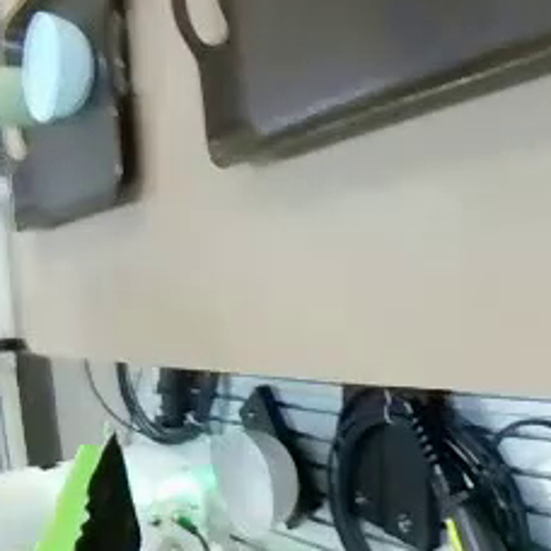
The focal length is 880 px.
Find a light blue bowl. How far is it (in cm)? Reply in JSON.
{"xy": [59, 54], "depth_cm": 83.4}
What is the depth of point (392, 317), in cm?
53.7
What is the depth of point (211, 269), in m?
0.722
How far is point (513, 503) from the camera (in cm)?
65.0
